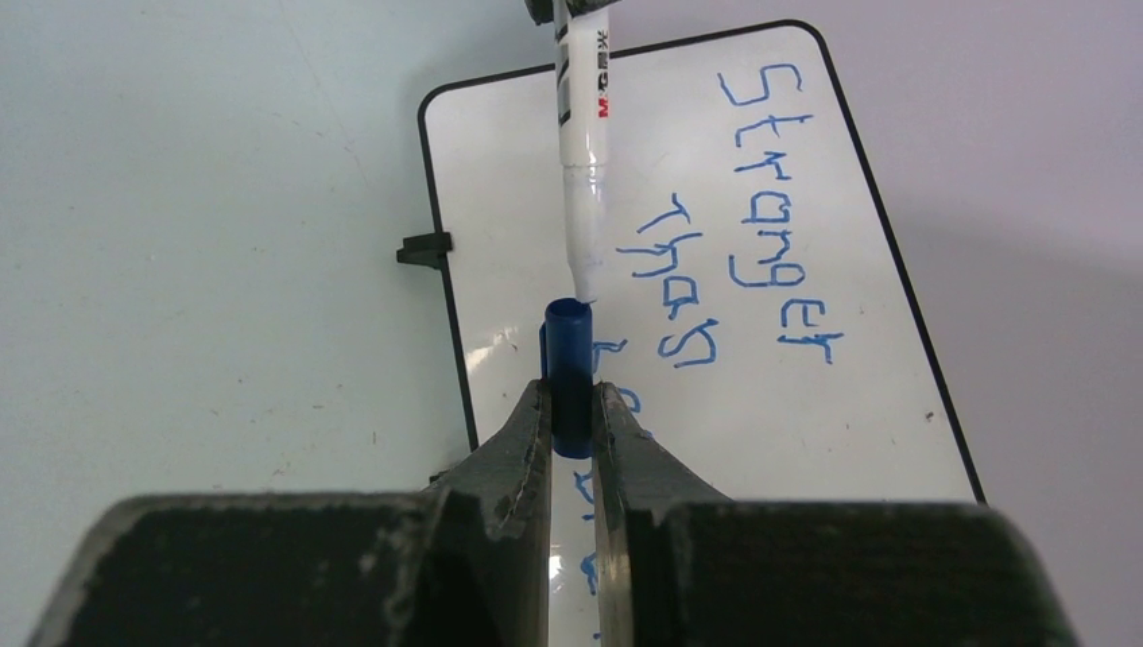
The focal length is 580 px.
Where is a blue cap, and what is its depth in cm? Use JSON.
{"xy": [566, 353], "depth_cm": 13.6}
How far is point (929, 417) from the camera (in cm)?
36.9
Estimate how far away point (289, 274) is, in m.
0.338
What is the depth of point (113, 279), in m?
0.275
